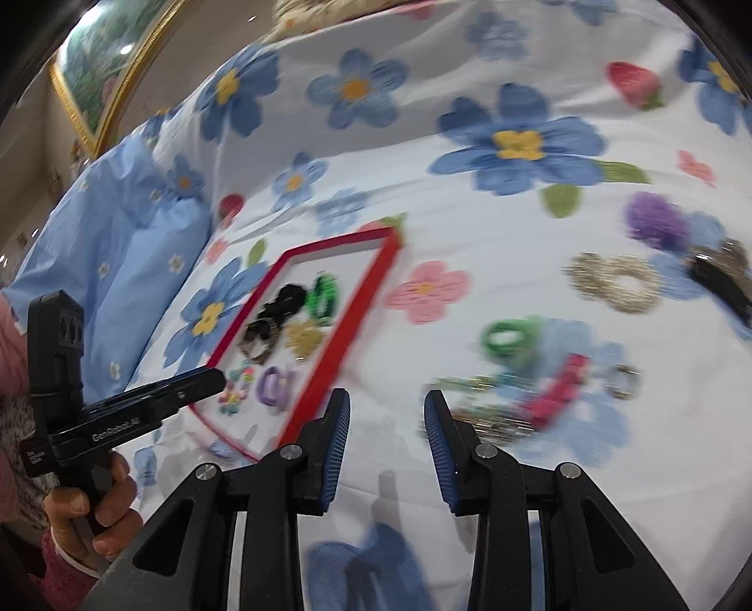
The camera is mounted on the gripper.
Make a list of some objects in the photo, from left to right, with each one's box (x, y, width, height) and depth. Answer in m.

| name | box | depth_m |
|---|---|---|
| red and white tray | [190, 227, 210, 233] | 0.362 |
| beaded bracelet | [218, 357, 36, 58] | 0.324 |
| black hair clip | [240, 284, 67, 80] | 0.345 |
| purple hair tie | [256, 366, 38, 43] | 0.271 |
| beaded bracelet | [305, 273, 33, 53] | 0.339 |
| beaded bracelet | [424, 371, 110, 23] | 0.196 |
| green hair tie | [481, 316, 60, 50] | 0.196 |
| pink hair clip | [522, 353, 68, 78] | 0.157 |
| pearl hair tie | [564, 252, 98, 61] | 0.190 |

